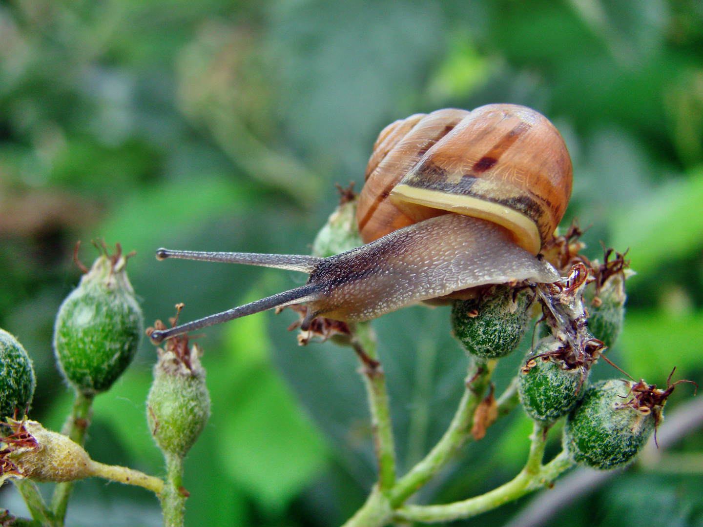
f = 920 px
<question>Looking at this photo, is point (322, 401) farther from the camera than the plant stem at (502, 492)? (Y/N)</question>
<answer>Y</answer>
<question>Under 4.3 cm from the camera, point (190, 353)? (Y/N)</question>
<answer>N</answer>
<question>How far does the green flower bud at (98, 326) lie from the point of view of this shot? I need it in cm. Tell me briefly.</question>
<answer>Around 8.8 cm.</answer>
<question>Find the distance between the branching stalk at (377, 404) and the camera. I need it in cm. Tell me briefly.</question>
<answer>Its depth is about 9.1 cm.</answer>
